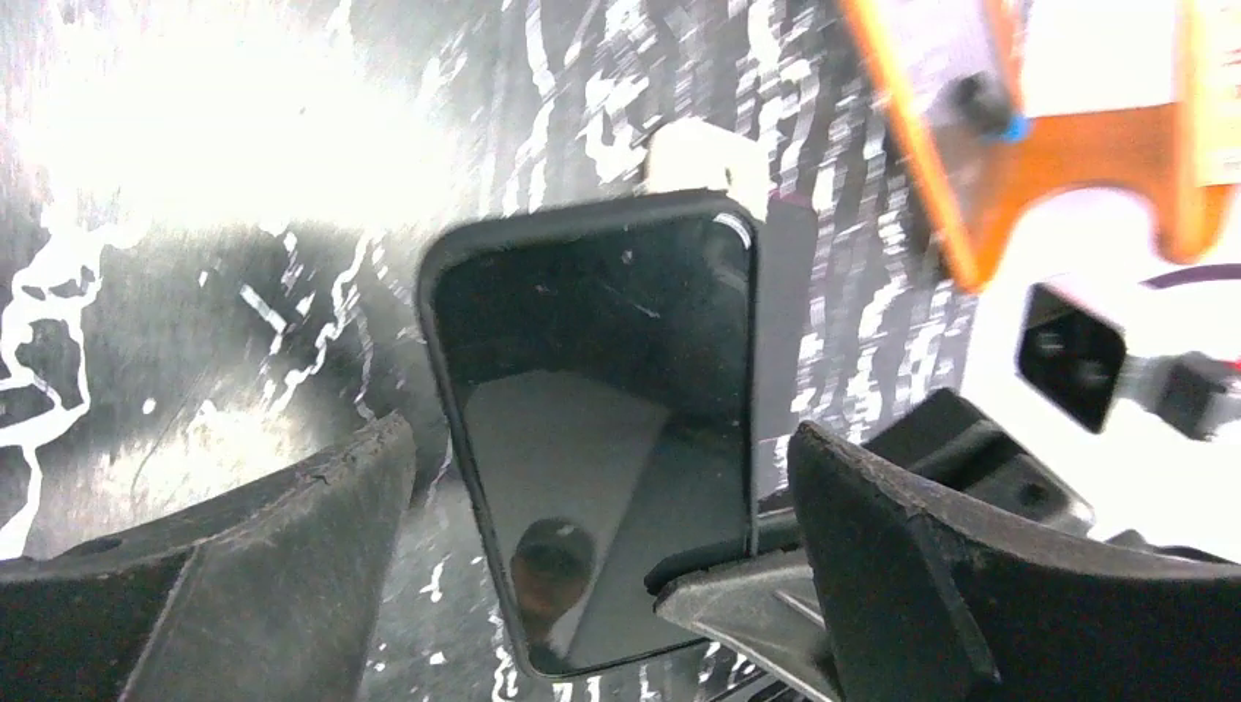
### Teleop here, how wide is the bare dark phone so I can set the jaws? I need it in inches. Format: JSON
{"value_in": 2.8}

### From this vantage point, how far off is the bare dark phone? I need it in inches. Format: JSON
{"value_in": 5.0}

